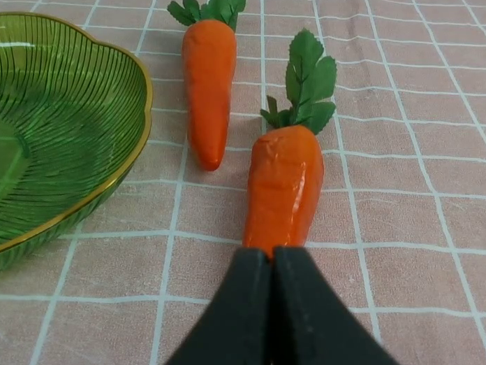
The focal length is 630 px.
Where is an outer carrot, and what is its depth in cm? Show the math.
Pixel: (288, 158)
Edges: (258, 139), (320, 149)
Span in pixels = sqrt((320 - 258)^2 + (149 - 139)^2) = 63 px
True span ≈ 3.3 cm
Depth = focal length * true span / span in pixels = 630 * 3.3 / 63 = 33.0 cm
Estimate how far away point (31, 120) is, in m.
0.390
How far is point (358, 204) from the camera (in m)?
0.346
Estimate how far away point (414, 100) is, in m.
0.441
